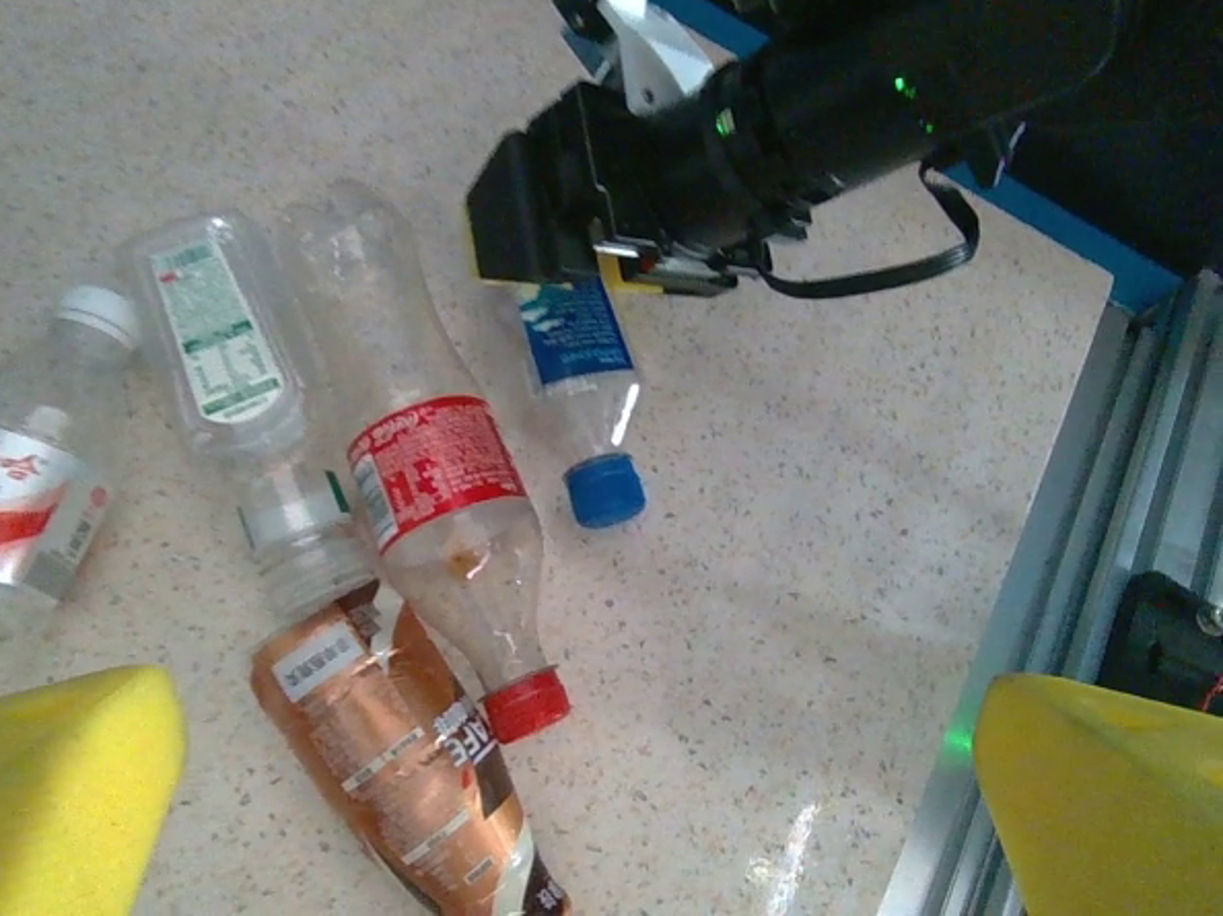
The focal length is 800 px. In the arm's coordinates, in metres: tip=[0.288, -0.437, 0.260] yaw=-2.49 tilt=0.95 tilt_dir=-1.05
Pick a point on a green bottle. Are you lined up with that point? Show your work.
Green bottle: at (215, 350)
Where the gripper would land if it went straight down: (474, 781)
Error right in the picture ≈ -0.108 m
Error up in the picture ≈ 0.147 m
Picture right, in the arm's axes = (cos(yaw), sin(yaw)) = (cos(-2.49), sin(-2.49)) = (-0.795, -0.606)
Picture up, in the arm's axes = (-sin(yaw), cos(yaw)) = (0.606, -0.795)
Move = error right · picture right + error up · picture up = -0.108 · (-0.795, -0.606) + 0.147 · (0.606, -0.795) = (0.175, -0.051) m
Target = tip + move = (0.288, -0.437) + (0.175, -0.051) = (0.463, -0.488) m
Distance to move = √(0.175² + (-0.051)²) = 0.182 m
Lined up (within 0.02 m)? 0.182 ≥ 0.02, so no
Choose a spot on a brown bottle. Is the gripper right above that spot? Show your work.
Brown bottle: at (400, 772)
Where the gripper would land if it went straight down: (474, 781)
Error right in the picture ≈ -0.024 m
Error up in the picture ≈ 0.001 m
Picture right, in the arm's axes = (cos(yaw), sin(yaw)) = (cos(-2.49), sin(-2.49)) = (-0.795, -0.606)
Picture up, in the arm's axes = (-sin(yaw), cos(yaw)) = (0.606, -0.795)
Move = error right · picture right + error up · picture up = -0.024 · (-0.795, -0.606) + 0.001 · (0.606, -0.795) = (0.020, 0.014) m
Target = tip + move = (0.288, -0.437) + (0.020, 0.014) = (0.308, -0.423) m
Distance to move = √(0.020² + 0.014²) = 0.024 m
Lined up (within 0.02 m)? 0.024 ≥ 0.02, so no
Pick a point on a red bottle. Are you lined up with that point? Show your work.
Red bottle: at (437, 474)
Where the gripper would land if it went straight down: (474, 781)
Error right in the picture ≈ -0.020 m
Error up in the picture ≈ 0.102 m
Picture right, in the arm's axes = (cos(yaw), sin(yaw)) = (cos(-2.49), sin(-2.49)) = (-0.795, -0.606)
Picture up, in the arm's axes = (-sin(yaw), cos(yaw)) = (0.606, -0.795)
Move = error right · picture right + error up · picture up = -0.020 · (-0.795, -0.606) + 0.102 · (0.606, -0.795) = (0.078, -0.069) m
Target = tip + move = (0.288, -0.437) + (0.078, -0.069) = (0.366, -0.506) m
Distance to move = √(0.078² + (-0.069)²) = 0.104 m
Lined up (within 0.02 m)? 0.104 ≥ 0.02, so no
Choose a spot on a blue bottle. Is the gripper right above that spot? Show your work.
Blue bottle: at (581, 340)
Where the gripper would land if it went straight down: (474, 781)
Error right in the picture ≈ 0.034 m
Error up in the picture ≈ 0.169 m
Picture right, in the arm's axes = (cos(yaw), sin(yaw)) = (cos(-2.49), sin(-2.49)) = (-0.795, -0.606)
Picture up, in the arm's axes = (-sin(yaw), cos(yaw)) = (0.606, -0.795)
Move = error right · picture right + error up · picture up = 0.034 · (-0.795, -0.606) + 0.169 · (0.606, -0.795) = (0.075, -0.155) m
Target = tip + move = (0.288, -0.437) + (0.075, -0.155) = (0.363, -0.592) m
Distance to move = √(0.075² + (-0.155)²) = 0.172 m
Lined up (within 0.02 m)? 0.172 ≥ 0.02, so no
